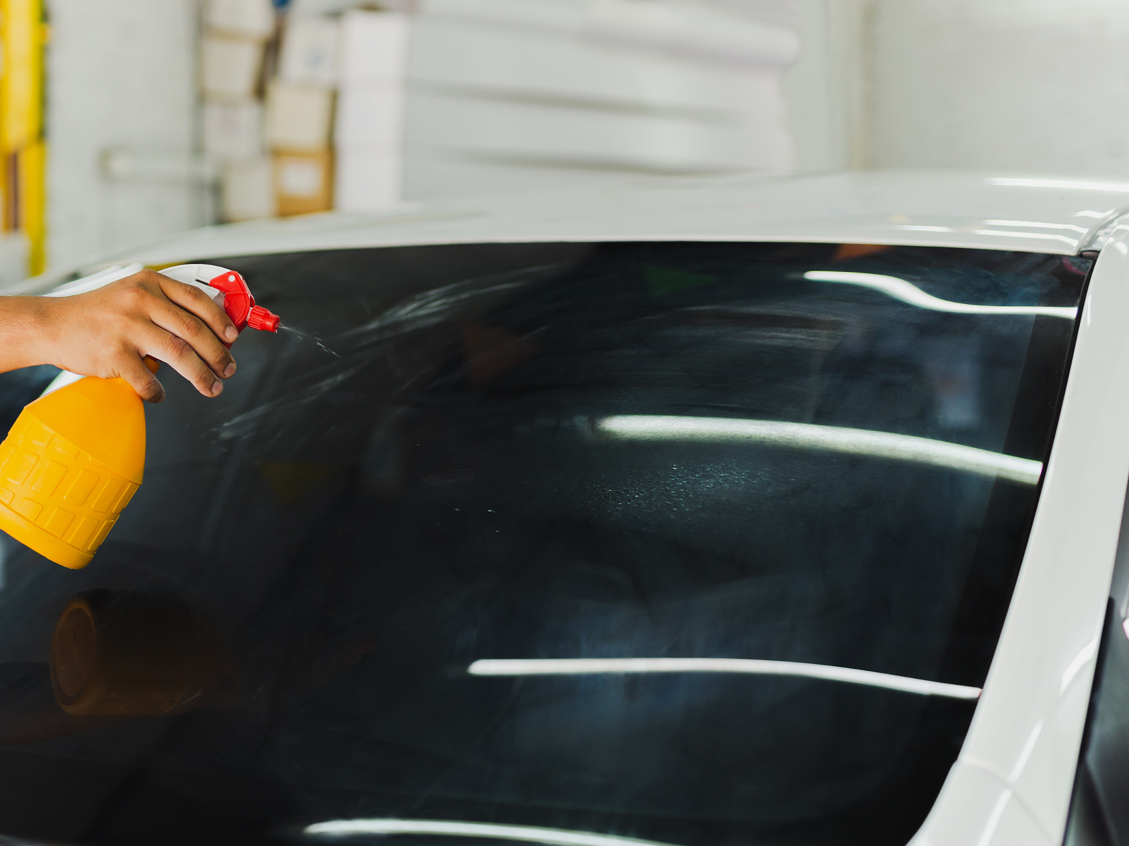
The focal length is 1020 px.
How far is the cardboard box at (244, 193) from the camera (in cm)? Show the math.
Opposite edges: (248, 158), (248, 219)
Actual size ≈ 19.7 cm
Apparent size = 219 - 158 = 61 px
Distance = focal length · actual size / apparent size = 1020 · 19.7 / 61 = 329.4 cm
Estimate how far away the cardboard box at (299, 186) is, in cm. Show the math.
Opposite edges: (302, 152), (302, 214)
Actual size ≈ 18.6 cm
Apparent size = 214 - 152 = 62 px
Distance = focal length · actual size / apparent size = 1020 · 18.6 / 62 = 306.0 cm
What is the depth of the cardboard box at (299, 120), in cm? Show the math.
Opposite edges: (299, 83), (299, 150)
Actual size ≈ 19.9 cm
Apparent size = 150 - 83 = 67 px
Distance = focal length · actual size / apparent size = 1020 · 19.9 / 67 = 303.0 cm
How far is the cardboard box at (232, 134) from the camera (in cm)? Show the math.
Opposite edges: (232, 101), (232, 159)
Actual size ≈ 18.7 cm
Apparent size = 159 - 101 = 58 px
Distance = focal length · actual size / apparent size = 1020 · 18.7 / 58 = 328.9 cm
